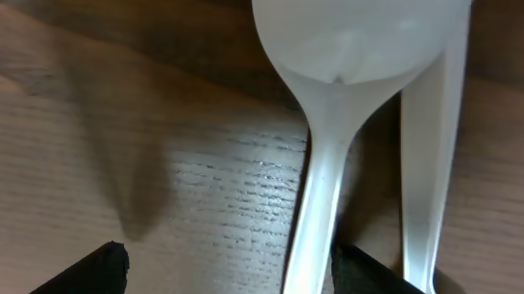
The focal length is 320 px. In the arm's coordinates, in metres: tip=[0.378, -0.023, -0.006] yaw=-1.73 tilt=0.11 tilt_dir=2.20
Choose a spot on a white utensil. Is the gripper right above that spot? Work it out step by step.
White utensil: at (432, 95)
Going straight down, the gripper lands at: (223, 247)
Offset right in the picture ≈ 0.043 m
Offset up in the picture ≈ 0.054 m
Picture right, in the arm's axes = (cos(yaw), sin(yaw)) = (cos(-1.73), sin(-1.73)) = (-0.159, -0.987)
Picture up, in the arm's axes = (-sin(yaw), cos(yaw)) = (0.987, -0.159)
Move = offset right × picture right + offset up × picture up = 0.043 × (-0.159, -0.987) + 0.054 × (0.987, -0.159) = (0.046, -0.051) m
Goal = tip + move = (0.378, -0.023) + (0.046, -0.051) = (0.424, -0.074) m
Distance to move = √(0.046² + (-0.051)²) = 0.069 m
Lined up (within 0.02 m)? 0.069 ≥ 0.02, so no
